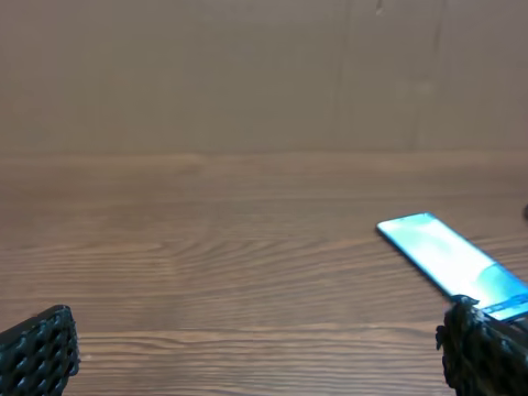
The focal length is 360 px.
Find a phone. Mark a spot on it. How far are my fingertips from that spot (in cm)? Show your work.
Where the fingertips would meet: at (245, 325), depth ≈ 9.5 cm
Phone: at (462, 270), depth ≈ 34.7 cm
Ahead = object depth - fingertip depth = 34.7 - 9.5 = 25.2 cm
Right of the fingertips ≈ 20.9 cm
Down from the fingertips ≈ 3.6 cm
Distance = √(ahead² + right² + down²) = √(25.2² + 20.9² + 3.6²) = 32.9 cm
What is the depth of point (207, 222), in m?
0.435
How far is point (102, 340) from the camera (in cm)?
28.8
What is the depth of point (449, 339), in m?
0.091
